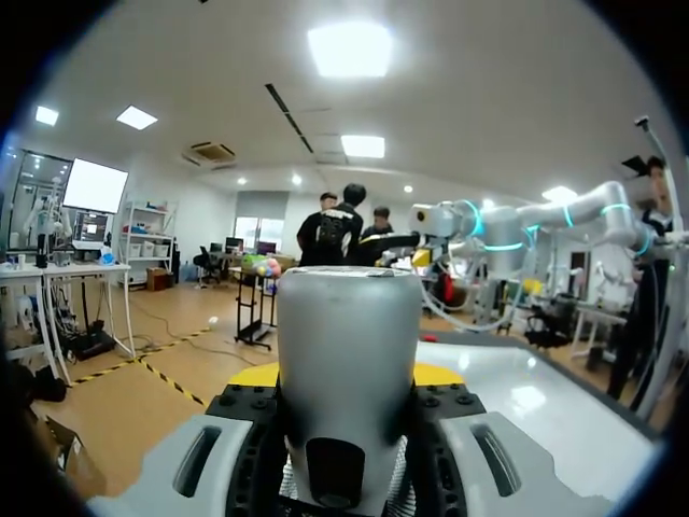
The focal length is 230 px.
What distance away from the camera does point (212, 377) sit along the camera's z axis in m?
1.296

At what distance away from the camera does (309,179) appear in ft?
14.689

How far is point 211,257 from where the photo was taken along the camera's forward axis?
3967 millimetres

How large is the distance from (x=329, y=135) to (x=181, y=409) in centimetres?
336.2

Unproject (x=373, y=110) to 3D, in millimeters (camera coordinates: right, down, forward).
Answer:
(261, -1767, 2142)

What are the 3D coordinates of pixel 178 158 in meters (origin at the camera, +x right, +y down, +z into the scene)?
(-3.375, -2.112, 3.161)

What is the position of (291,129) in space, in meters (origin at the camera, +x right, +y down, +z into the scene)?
(-0.806, -1.874, 2.657)

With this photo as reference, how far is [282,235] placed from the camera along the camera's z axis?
15.956 ft

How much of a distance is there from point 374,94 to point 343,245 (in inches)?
64.04

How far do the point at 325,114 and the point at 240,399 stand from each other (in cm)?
291.8

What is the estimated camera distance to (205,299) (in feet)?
10.534

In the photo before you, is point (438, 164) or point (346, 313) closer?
point (346, 313)

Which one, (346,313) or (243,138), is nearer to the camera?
(346,313)

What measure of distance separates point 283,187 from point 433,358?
5.173m

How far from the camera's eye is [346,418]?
0.065 meters

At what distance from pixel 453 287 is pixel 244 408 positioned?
478.7 centimetres

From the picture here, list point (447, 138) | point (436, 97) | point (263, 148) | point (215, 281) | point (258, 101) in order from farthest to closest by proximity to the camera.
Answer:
point (215, 281)
point (263, 148)
point (447, 138)
point (258, 101)
point (436, 97)

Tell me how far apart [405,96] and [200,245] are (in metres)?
4.917

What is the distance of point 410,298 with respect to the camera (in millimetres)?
73

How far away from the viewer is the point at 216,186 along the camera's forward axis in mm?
4588

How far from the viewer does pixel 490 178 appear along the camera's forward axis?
3151 mm

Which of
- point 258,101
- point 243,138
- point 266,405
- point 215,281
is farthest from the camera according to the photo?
point 215,281

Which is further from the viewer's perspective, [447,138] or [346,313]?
[447,138]
